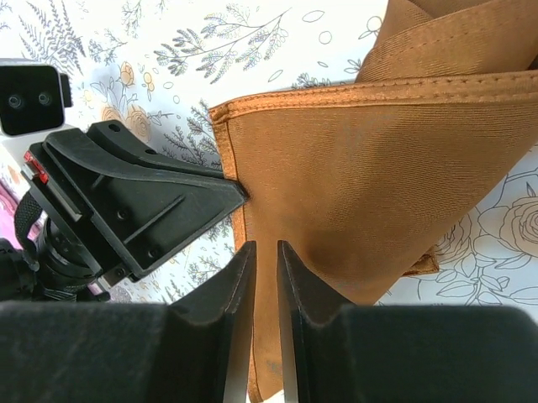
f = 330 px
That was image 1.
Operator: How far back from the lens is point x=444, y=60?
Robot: 10.1 centimetres.
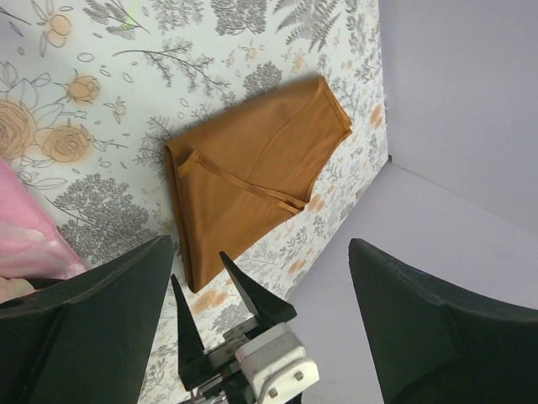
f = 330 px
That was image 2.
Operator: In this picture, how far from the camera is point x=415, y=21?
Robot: 42.5 centimetres.
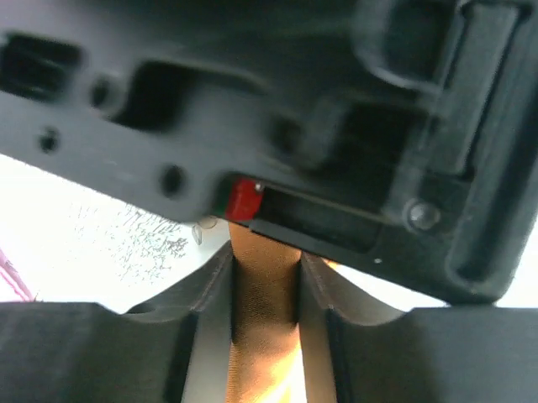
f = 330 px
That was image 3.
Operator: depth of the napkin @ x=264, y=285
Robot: 12.0 centimetres.
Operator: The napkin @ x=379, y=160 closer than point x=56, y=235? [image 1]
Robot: Yes.
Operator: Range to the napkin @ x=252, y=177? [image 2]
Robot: 41.4 centimetres.
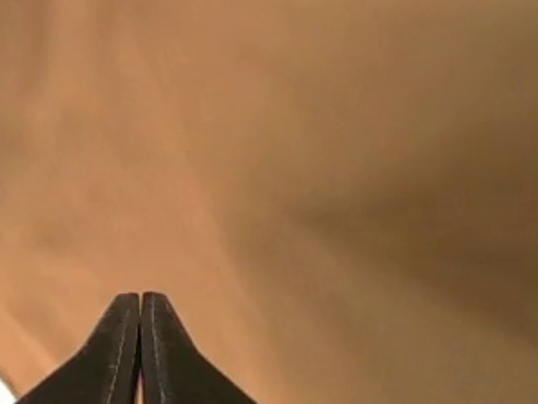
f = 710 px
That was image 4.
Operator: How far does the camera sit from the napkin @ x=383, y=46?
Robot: 14.1 centimetres.
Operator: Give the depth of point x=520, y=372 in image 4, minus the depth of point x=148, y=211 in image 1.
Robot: -4.5 centimetres.
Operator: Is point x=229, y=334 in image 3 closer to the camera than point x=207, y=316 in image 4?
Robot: Yes.
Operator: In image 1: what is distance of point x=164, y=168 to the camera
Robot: 20.1 centimetres.
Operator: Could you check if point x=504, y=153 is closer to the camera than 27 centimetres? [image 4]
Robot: Yes.
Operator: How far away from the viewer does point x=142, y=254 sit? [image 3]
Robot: 15.1 centimetres.
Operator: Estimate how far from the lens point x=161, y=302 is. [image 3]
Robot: 7.9 centimetres.
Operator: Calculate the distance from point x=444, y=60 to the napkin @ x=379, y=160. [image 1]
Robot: 3.8 centimetres.
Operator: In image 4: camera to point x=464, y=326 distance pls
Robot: 15.5 centimetres.
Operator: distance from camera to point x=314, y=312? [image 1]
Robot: 7.1 centimetres.
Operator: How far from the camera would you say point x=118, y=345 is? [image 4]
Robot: 10.6 centimetres.
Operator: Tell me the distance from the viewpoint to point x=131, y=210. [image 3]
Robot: 14.4 centimetres.
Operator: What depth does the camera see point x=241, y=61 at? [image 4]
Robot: 16.1 centimetres.
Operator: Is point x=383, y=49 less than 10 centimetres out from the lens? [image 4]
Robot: No.
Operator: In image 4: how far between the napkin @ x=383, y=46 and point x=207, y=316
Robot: 9.6 centimetres.
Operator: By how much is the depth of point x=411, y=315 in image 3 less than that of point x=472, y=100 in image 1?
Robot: 6.7 centimetres.
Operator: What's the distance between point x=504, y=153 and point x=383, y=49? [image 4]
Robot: 2.9 centimetres.
